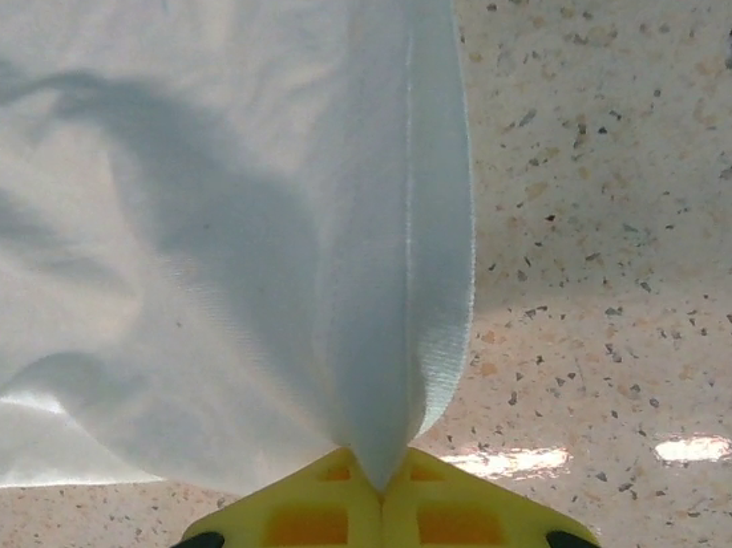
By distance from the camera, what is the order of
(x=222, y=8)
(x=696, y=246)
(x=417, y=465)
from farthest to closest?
1. (x=222, y=8)
2. (x=696, y=246)
3. (x=417, y=465)

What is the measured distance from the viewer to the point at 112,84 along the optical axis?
0.523 ft

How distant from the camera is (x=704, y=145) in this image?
0.109 metres

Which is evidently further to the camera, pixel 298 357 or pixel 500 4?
pixel 298 357

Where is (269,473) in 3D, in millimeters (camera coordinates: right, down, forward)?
(-32, 65, 170)

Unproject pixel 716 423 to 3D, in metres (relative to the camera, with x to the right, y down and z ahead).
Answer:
(0.082, 0.035, 0.118)

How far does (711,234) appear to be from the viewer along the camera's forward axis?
0.111 m

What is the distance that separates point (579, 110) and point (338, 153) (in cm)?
6.1

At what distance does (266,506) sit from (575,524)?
0.040 m

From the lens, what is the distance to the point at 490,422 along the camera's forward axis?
0.449 feet

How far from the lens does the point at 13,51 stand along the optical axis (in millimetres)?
170

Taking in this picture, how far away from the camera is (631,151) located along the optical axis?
11.4cm

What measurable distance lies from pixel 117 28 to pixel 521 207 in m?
0.128

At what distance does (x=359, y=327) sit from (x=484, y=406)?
0.136 feet

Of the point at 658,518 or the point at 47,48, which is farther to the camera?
the point at 47,48

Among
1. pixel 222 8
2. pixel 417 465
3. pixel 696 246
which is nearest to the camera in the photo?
pixel 417 465

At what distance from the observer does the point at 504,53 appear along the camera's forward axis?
0.119m

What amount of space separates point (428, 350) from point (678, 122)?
73 millimetres

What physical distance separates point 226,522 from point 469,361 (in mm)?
84

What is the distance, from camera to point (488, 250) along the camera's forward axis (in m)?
0.129

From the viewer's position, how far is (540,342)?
0.422 feet

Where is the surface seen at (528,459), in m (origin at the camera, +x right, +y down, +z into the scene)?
(0.043, 0.049, 0.135)

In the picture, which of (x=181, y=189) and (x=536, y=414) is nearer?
(x=536, y=414)
